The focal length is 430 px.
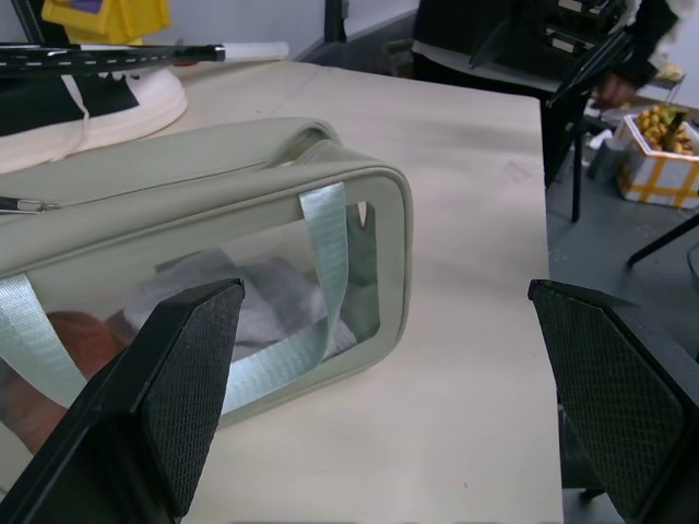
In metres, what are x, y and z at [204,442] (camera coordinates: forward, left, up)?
(0.077, 0.026, -0.032)

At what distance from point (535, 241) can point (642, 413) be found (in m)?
0.388

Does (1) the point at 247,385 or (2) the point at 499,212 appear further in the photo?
(2) the point at 499,212

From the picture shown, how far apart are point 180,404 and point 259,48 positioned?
0.829m

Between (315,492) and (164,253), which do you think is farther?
(315,492)

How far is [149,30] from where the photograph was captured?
0.720 m

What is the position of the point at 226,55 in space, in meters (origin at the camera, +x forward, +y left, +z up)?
(0.691, 0.199, 0.343)

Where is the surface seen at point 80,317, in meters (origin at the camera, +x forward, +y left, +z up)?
(0.199, 0.126, -0.024)

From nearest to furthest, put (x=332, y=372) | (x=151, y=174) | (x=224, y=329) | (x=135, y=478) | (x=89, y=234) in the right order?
(x=135, y=478)
(x=224, y=329)
(x=89, y=234)
(x=151, y=174)
(x=332, y=372)

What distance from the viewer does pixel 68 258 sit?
166 millimetres

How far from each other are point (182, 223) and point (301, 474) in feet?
0.525

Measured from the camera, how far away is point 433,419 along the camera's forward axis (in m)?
0.275

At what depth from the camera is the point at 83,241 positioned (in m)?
0.165

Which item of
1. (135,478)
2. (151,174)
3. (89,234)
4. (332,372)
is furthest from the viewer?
(332,372)

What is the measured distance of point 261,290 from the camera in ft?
0.884

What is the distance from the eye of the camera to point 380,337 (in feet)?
0.938

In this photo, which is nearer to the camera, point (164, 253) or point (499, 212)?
point (164, 253)

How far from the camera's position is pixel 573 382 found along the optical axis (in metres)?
0.084

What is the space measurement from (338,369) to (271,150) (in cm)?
14.7

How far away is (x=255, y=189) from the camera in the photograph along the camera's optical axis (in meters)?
0.191

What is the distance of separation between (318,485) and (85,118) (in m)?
0.478

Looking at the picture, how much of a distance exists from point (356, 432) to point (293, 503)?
5.5cm

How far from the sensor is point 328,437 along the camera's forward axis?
264mm
